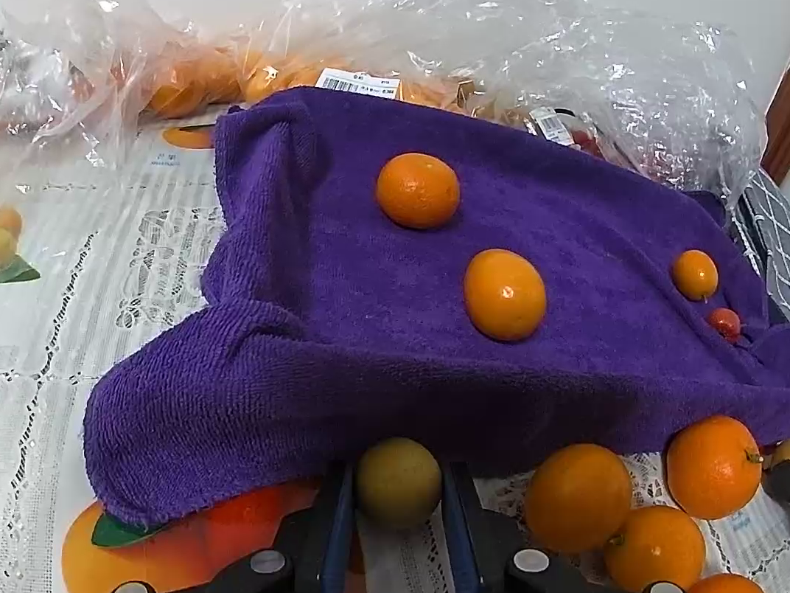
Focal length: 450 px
Tell me the width of the small yellow-green fruit located at x=397, y=475 in the real world. Give it in mm. Number only.
=> 22
dist the orange located at x=578, y=501 to the purple towel located at x=246, y=385 in mm? Number only.
=> 92
Camera-to-small yellow-green fruit located at x=397, y=475 range in mm? Number only.
=> 110
How far is the orange located at x=578, y=501 from where the picture was taken in mm? Number only.
=> 114
